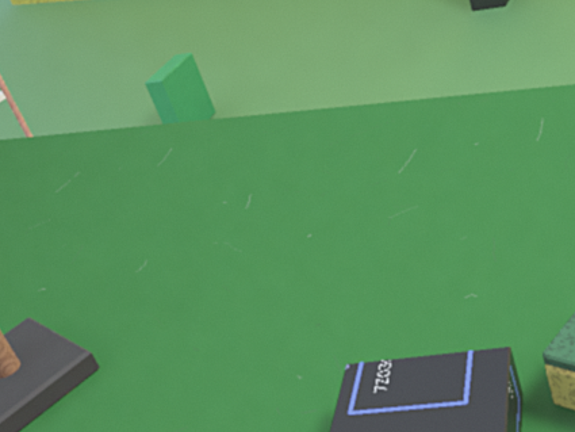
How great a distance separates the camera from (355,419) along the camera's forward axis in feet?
1.280

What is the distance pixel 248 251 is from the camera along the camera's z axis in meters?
0.594

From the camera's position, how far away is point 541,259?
488 mm

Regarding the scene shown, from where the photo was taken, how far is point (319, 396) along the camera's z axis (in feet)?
1.492

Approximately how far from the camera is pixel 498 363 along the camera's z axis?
39.0 centimetres

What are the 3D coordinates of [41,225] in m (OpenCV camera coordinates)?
(-0.187, 0.007, 0.729)

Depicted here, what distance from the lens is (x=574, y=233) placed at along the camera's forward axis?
0.498 m

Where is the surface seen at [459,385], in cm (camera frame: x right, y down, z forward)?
(7.1, 7.0, 38.7)

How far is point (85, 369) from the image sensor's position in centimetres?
52.9

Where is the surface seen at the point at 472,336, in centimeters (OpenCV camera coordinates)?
(9.0, 5.8, 45.5)

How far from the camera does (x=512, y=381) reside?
38.7 centimetres

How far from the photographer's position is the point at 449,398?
38.2 cm
